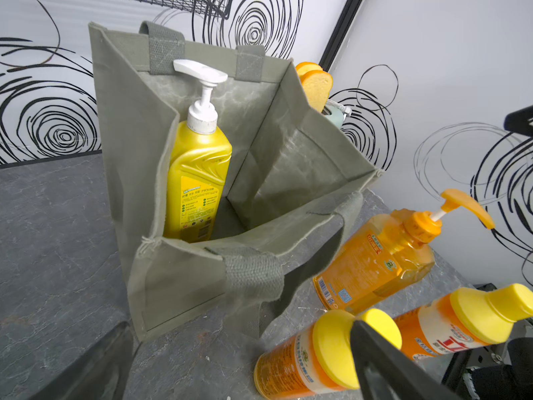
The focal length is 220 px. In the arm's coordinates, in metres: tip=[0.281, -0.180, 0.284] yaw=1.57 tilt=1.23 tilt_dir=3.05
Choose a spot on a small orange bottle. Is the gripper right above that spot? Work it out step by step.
Small orange bottle: at (306, 356)
Where the gripper would land: (184, 394)
Offset right in the image ≈ 0.091 m
Offset up in the image ≈ 0.014 m
Image right, in the arm's axes = (cos(yaw), sin(yaw)) = (cos(1.57), sin(1.57)) = (0.001, 1.000)
Image up, in the arm's axes = (-sin(yaw), cos(yaw)) = (-1.000, 0.001)
Move = offset right * image right + offset up * image up = 0.091 * (0.001, 1.000) + 0.014 * (-1.000, 0.001) = (-0.014, 0.091) m
New position = tip + move = (0.281, -0.180) + (-0.014, 0.091) = (0.267, -0.089) m
Distance to move = sqrt((-0.014)^2 + 0.091^2) = 0.092 m
Lined up (within 0.02 m)? 0.092 >= 0.02, so no
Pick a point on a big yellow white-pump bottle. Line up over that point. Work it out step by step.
Big yellow white-pump bottle: at (196, 186)
Where the gripper would land: (184, 394)
Offset right in the image ≈ -0.031 m, ignoring height (the point only appears right of the landing spot because of the viewpoint)
Offset up in the image ≈ 0.197 m
Image right, in the arm's axes = (cos(yaw), sin(yaw)) = (cos(1.57), sin(1.57)) = (0.001, 1.000)
Image up, in the arm's axes = (-sin(yaw), cos(yaw)) = (-1.000, 0.001)
Move = offset right * image right + offset up * image up = -0.031 * (0.001, 1.000) + 0.197 * (-1.000, 0.001) = (-0.197, -0.031) m
New position = tip + move = (0.281, -0.180) + (-0.197, -0.031) = (0.084, -0.211) m
Distance to move = sqrt((-0.197)^2 + (-0.031)^2) = 0.199 m
Lined up to begin with (within 0.02 m)? 0.199 >= 0.02, so no
